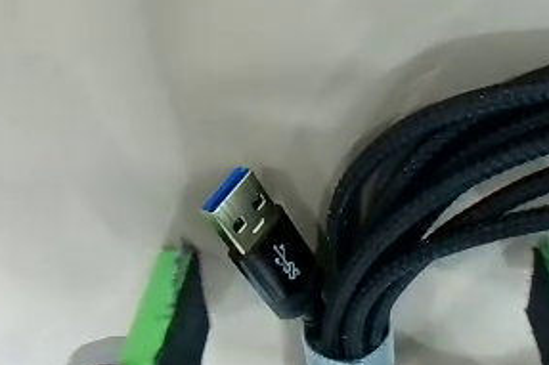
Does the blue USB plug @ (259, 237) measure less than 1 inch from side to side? Yes.
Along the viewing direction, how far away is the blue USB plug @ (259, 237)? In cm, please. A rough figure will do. 13 centimetres from the camera.
